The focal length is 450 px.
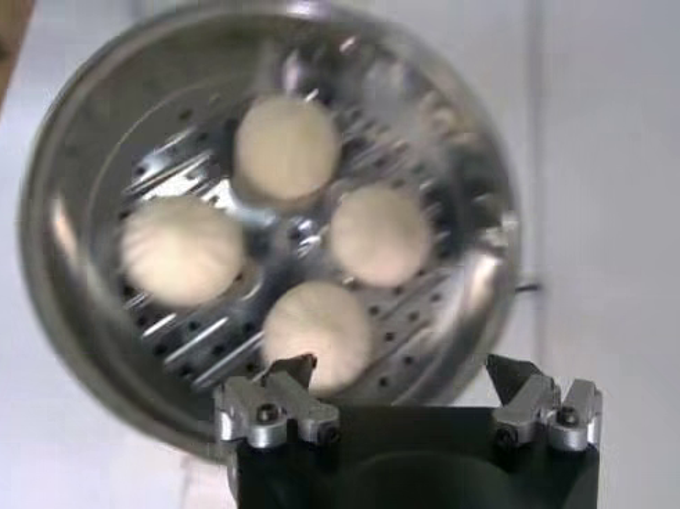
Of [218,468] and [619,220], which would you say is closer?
[218,468]

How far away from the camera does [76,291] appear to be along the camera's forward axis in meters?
0.29

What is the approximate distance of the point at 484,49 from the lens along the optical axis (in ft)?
1.99

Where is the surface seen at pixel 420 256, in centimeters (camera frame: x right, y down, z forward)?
(6.0, 0.2, 33.0)

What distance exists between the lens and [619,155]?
59.7cm

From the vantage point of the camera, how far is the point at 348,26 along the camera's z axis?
1.059ft

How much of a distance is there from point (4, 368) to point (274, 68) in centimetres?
35.7

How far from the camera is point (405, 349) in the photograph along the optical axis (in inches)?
13.38

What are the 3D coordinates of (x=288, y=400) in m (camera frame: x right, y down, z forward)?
(-0.018, 0.052, 0.163)

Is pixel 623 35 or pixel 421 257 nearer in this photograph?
pixel 421 257

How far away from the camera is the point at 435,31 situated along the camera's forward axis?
0.60 m

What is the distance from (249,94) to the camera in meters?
0.37

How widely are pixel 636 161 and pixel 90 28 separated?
0.70 metres

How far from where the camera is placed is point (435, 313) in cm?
34.9

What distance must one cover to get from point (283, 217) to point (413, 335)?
135 mm

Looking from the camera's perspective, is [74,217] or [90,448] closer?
[74,217]

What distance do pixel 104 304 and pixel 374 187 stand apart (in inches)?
7.91
